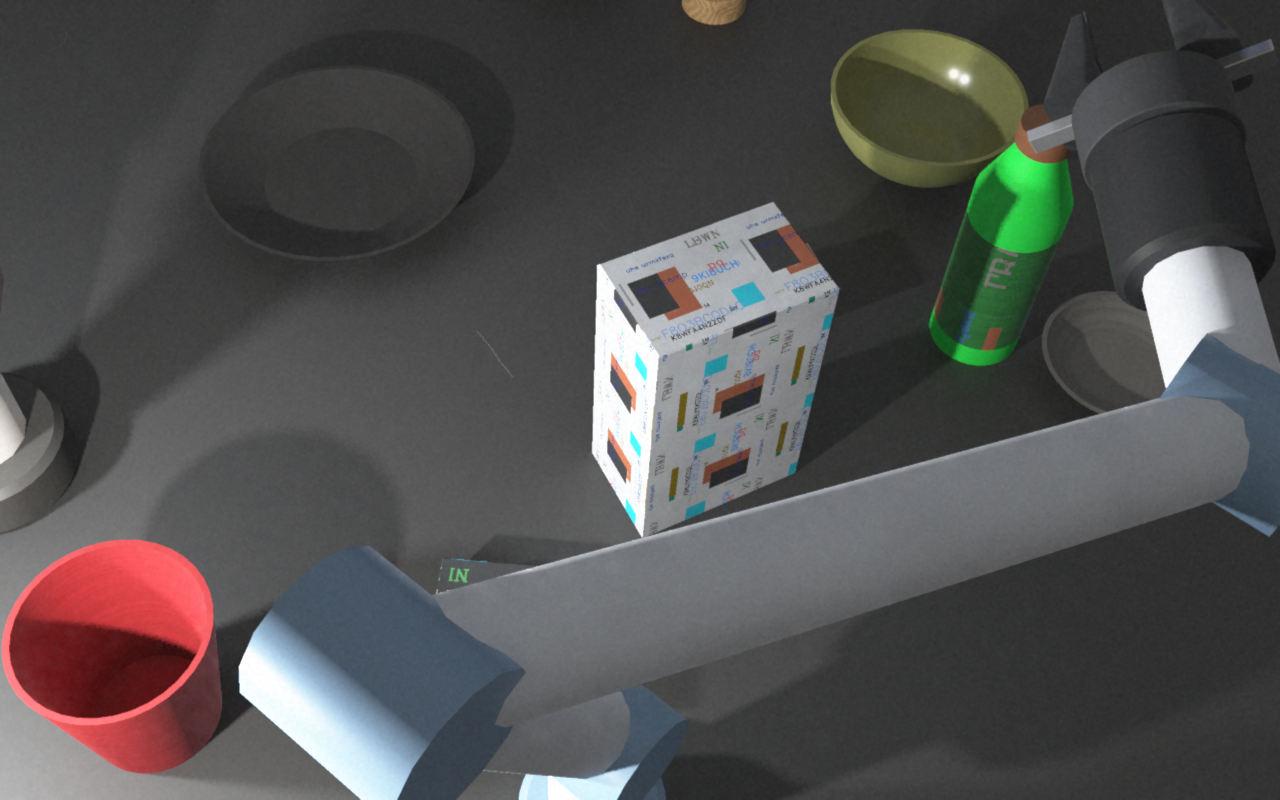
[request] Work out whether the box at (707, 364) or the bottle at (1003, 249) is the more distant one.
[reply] bottle
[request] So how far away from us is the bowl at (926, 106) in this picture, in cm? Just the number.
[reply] 97.7
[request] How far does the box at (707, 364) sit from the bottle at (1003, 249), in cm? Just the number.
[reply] 20.7
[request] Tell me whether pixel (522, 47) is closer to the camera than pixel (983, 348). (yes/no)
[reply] no
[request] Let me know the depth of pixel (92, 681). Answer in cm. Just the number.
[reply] 70.1
